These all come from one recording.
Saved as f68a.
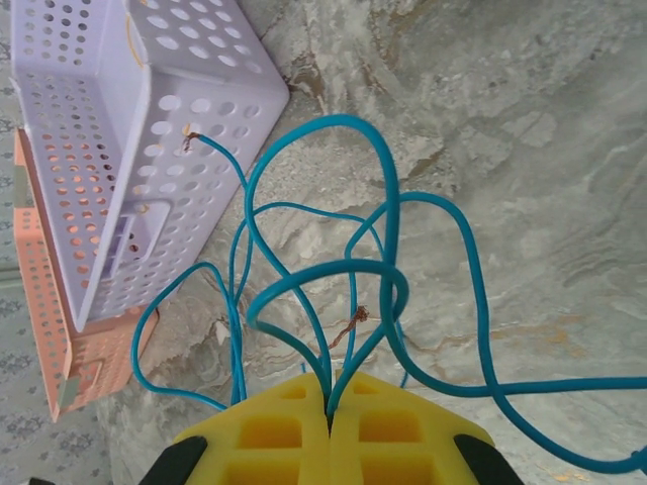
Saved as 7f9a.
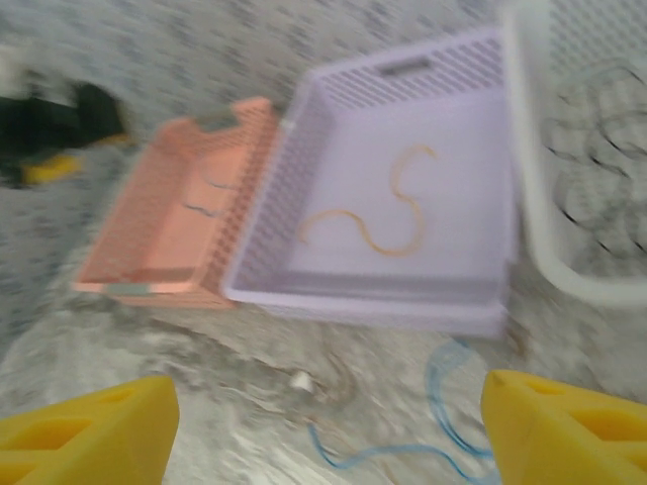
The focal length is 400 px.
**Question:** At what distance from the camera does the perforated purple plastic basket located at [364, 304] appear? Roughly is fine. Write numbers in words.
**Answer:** Thirty-one centimetres

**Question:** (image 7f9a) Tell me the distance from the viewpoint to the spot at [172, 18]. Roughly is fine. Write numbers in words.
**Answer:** Fifty-seven centimetres

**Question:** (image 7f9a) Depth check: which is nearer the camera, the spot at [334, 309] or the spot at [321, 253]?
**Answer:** The spot at [334, 309]

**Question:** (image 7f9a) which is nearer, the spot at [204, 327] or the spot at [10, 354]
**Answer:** The spot at [204, 327]

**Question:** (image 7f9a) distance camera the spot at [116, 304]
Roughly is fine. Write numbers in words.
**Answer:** Fifty-six centimetres

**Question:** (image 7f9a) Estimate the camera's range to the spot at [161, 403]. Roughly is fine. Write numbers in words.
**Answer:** Nine centimetres

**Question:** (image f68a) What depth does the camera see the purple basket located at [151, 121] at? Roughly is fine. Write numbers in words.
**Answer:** Seventeen centimetres

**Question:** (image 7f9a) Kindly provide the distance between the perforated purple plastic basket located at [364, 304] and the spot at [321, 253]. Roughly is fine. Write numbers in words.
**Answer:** Sixteen centimetres

